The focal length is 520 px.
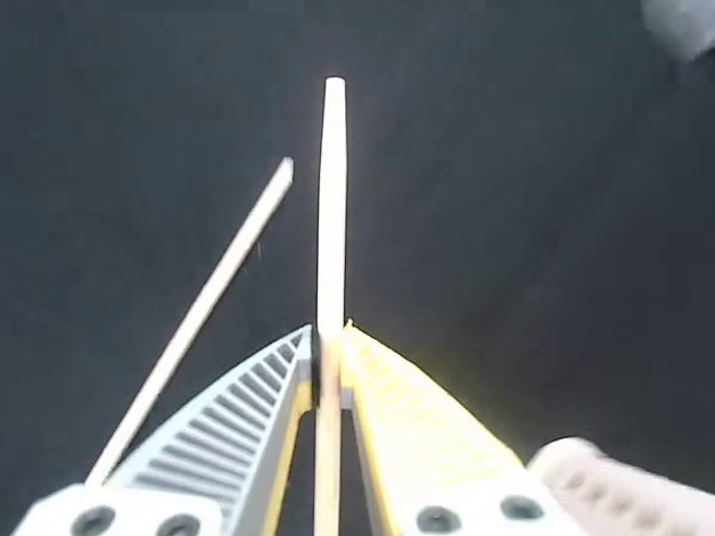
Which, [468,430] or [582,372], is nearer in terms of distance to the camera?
[468,430]

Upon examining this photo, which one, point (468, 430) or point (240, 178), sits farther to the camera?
point (240, 178)

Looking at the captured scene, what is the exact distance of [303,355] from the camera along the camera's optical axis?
0.12 meters

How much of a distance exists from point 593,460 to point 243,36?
0.856ft

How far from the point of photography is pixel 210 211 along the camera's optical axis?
24.8 centimetres

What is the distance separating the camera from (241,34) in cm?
25.7

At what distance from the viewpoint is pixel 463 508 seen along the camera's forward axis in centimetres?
7.5

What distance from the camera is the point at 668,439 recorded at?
267mm

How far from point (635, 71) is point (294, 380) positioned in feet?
0.89

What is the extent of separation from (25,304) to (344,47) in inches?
7.71

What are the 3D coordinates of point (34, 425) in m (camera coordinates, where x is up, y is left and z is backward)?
(-0.070, 0.143, -0.228)

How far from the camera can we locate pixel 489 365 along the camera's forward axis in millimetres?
259

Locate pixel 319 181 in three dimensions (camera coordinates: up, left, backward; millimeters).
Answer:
(43, 19, -257)

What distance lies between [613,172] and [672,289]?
0.226 ft

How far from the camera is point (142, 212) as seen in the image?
0.799ft

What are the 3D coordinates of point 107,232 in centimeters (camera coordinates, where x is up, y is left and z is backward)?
(1.7, 11.7, -24.0)

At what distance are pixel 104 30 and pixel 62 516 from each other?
248 mm

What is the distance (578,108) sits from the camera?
0.913 feet

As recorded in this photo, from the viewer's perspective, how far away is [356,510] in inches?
9.56

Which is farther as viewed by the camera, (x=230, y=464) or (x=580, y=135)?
(x=580, y=135)

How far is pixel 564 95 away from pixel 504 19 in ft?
0.17
